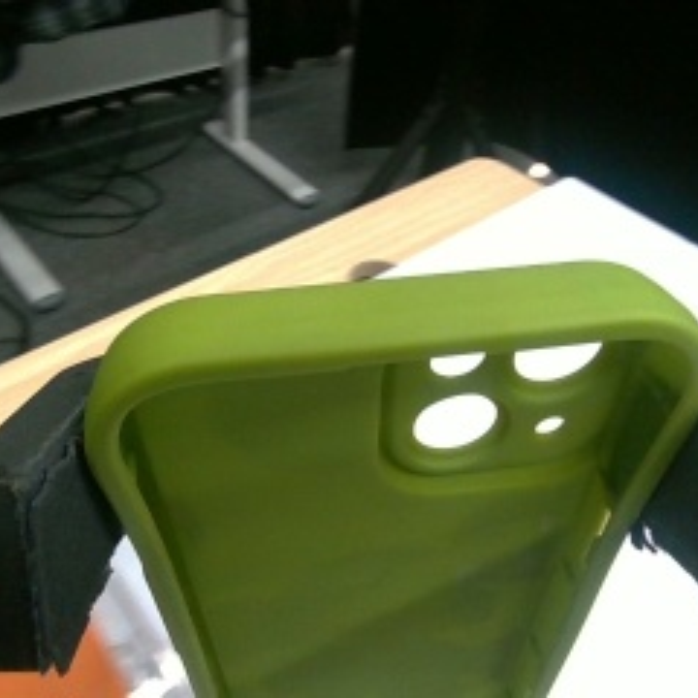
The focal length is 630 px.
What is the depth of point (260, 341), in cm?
6.5
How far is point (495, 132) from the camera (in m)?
1.61
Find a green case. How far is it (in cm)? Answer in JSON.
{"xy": [376, 562], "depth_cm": 9.6}
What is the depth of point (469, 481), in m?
0.09
